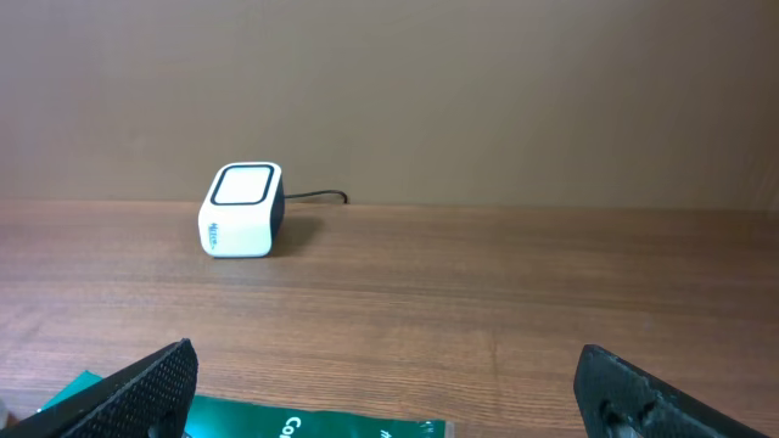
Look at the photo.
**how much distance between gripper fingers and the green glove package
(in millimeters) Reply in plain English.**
The gap between the jaw tips and the green glove package is about 244 millimeters.

